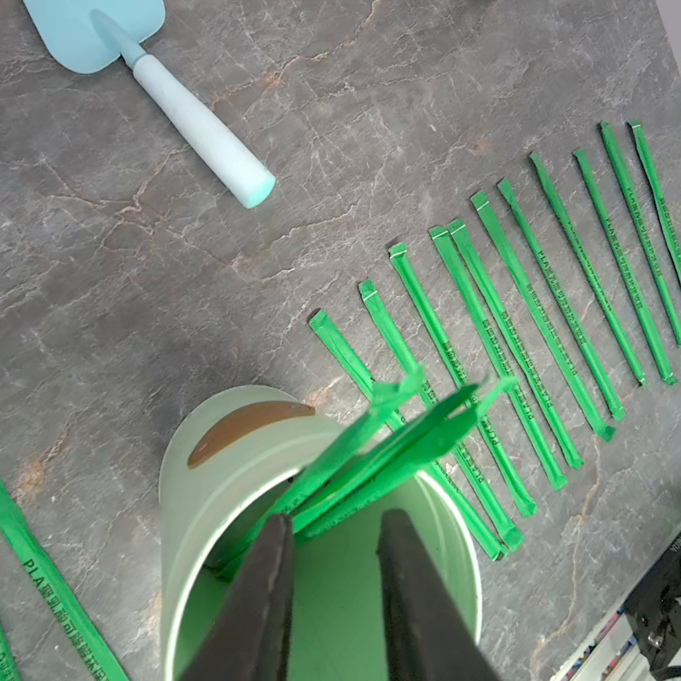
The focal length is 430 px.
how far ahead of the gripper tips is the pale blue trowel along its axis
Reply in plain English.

The fingertips would draw level with the pale blue trowel after a forward move of 23.4 cm.

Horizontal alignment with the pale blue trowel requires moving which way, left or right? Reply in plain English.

To line up with the pale blue trowel, the gripper must shift left.

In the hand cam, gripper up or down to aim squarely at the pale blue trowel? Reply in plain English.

The gripper, to aim squarely at the pale blue trowel, must move in the image up.

